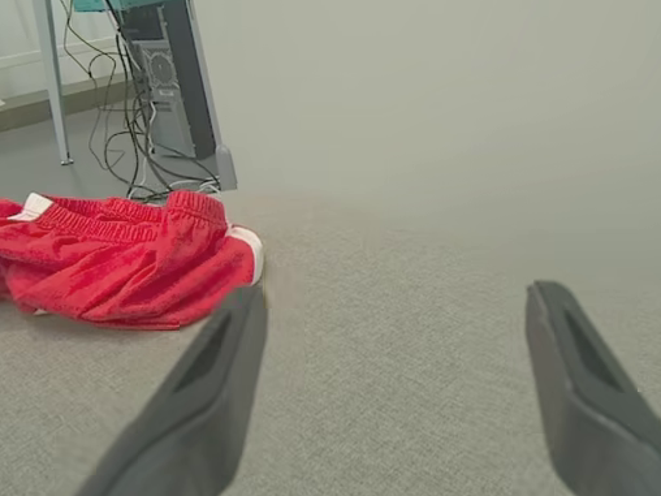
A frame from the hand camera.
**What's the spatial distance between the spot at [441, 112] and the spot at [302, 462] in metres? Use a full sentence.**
The distance from the spot at [441, 112] to the spot at [302, 462] is 0.594 m.

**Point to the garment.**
[102, 259]

